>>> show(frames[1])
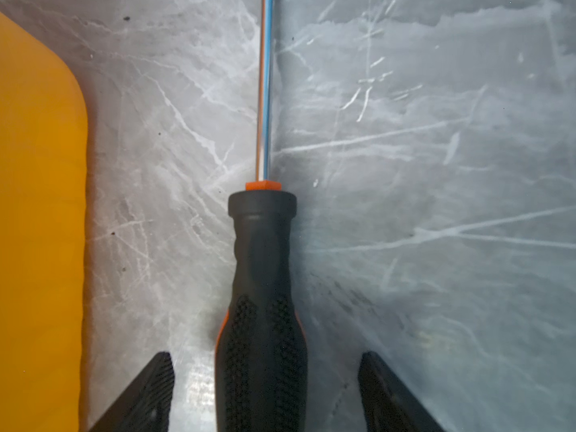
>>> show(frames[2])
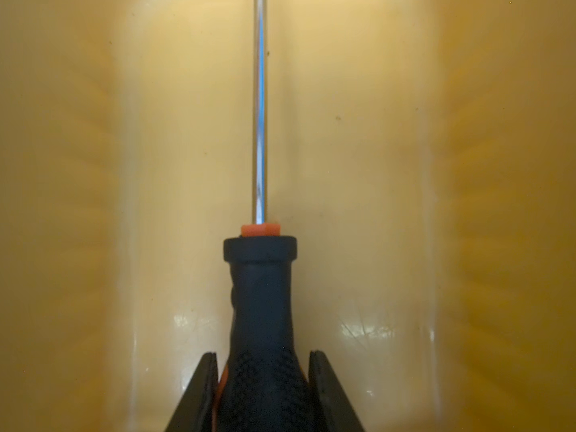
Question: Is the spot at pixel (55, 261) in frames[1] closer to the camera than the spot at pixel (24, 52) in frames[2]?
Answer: No

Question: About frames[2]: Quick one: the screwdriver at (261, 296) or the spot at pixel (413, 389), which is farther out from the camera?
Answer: The spot at pixel (413, 389)

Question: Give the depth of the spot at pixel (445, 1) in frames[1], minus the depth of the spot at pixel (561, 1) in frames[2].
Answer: 2.9 centimetres

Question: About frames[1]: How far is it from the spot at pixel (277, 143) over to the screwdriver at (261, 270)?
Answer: 5.0 centimetres

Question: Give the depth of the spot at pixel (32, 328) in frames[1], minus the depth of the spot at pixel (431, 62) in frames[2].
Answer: -2.6 centimetres

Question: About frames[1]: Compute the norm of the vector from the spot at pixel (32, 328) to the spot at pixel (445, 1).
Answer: 18.8 centimetres

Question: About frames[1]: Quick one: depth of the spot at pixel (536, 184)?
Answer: 9.5 centimetres

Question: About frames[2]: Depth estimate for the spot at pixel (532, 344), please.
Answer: 8.6 centimetres

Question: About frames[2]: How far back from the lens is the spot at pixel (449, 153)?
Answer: 11.2 centimetres

